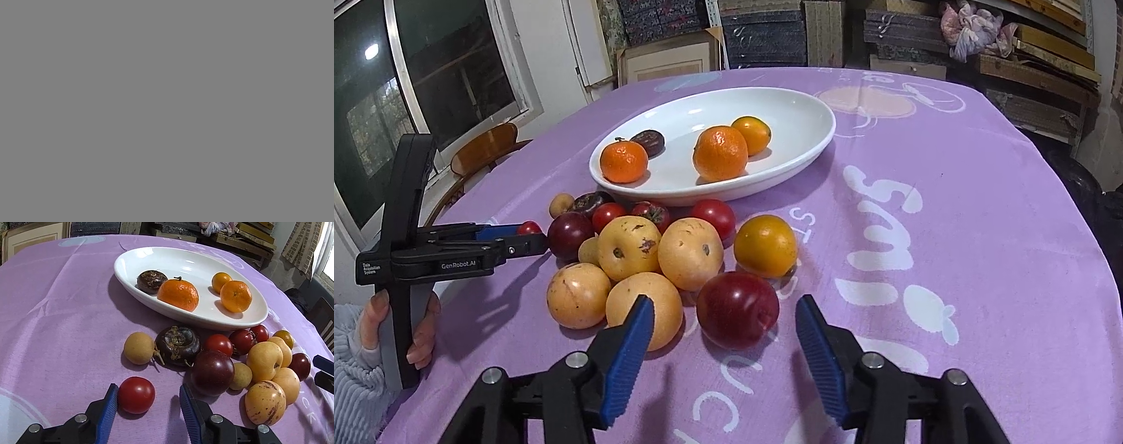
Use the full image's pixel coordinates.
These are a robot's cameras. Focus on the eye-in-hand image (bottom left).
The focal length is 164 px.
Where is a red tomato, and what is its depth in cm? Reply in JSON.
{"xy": [137, 395], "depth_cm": 10.7}
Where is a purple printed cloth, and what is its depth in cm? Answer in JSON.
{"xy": [30, 324], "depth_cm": 16.3}
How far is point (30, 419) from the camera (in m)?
0.098
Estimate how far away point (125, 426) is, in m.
0.112
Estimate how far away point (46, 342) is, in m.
0.151
